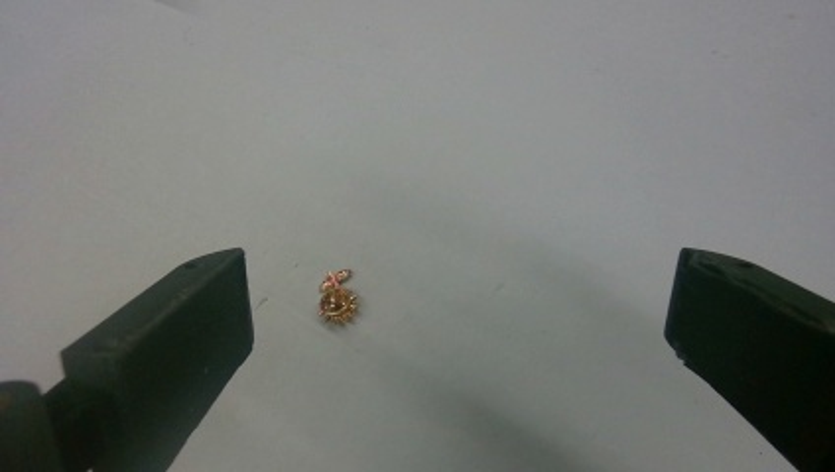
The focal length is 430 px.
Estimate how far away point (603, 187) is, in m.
0.180
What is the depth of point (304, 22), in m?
0.245
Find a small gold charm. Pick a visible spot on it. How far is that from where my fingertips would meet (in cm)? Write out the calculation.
Where the fingertips would meet: pixel (450, 260), depth ≈ 11.2 cm
Small gold charm: pixel (337, 303), depth ≈ 15.9 cm
Ahead = object depth - fingertip depth = 15.9 - 11.2 = 4.7 cm
Right of the fingertips ≈ -3.8 cm
Down from the fingertips ≈ 1.9 cm
Total distance = √(ahead² + right² + down²) = √(4.7² + (-3.8)² + 1.9²) = 6.3 cm
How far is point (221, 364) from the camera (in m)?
0.079
